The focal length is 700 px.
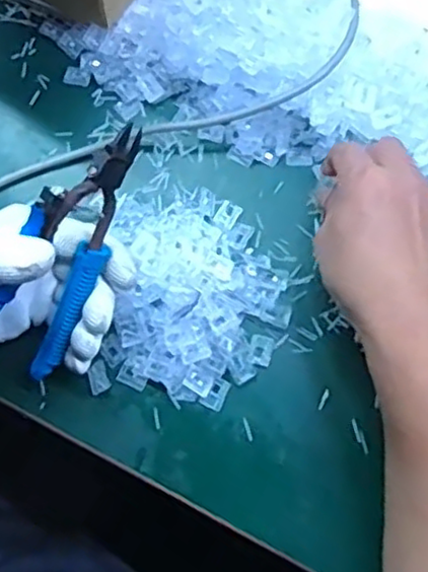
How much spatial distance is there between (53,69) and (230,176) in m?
0.180

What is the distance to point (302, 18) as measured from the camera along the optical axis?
52.8 cm

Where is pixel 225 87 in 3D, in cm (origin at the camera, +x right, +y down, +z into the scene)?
(0.9, -15.7, 53.8)

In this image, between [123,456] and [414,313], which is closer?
[414,313]

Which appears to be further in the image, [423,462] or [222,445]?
[222,445]

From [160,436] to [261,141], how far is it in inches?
9.16

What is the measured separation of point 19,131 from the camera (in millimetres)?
555

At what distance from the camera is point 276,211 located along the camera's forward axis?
0.539 m

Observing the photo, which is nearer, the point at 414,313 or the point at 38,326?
the point at 414,313

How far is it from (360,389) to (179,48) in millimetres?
293

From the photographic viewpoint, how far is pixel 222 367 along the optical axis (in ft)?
1.638

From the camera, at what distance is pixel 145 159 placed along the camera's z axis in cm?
54.9

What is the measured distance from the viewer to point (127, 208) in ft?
1.741

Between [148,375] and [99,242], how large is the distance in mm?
103

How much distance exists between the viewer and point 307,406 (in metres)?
0.500

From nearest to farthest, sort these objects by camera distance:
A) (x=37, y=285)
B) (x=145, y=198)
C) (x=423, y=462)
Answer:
(x=423, y=462)
(x=37, y=285)
(x=145, y=198)

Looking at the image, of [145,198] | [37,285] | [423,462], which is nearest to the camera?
[423,462]

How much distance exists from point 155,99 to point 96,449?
0.272 metres

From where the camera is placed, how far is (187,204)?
533 mm

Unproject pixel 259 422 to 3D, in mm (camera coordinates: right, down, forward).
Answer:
(30, 91, 498)

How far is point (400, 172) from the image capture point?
44.7 centimetres

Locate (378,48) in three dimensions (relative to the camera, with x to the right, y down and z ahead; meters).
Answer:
(0.126, -0.182, 0.518)

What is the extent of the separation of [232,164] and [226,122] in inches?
1.35
